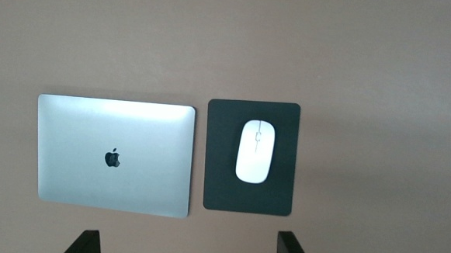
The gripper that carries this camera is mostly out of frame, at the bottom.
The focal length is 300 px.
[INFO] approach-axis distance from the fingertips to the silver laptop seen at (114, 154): 41 cm.
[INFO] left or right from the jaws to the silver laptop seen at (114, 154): Left.
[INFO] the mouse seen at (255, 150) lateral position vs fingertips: Right: 10 cm.
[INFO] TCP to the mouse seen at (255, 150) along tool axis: 37 cm.
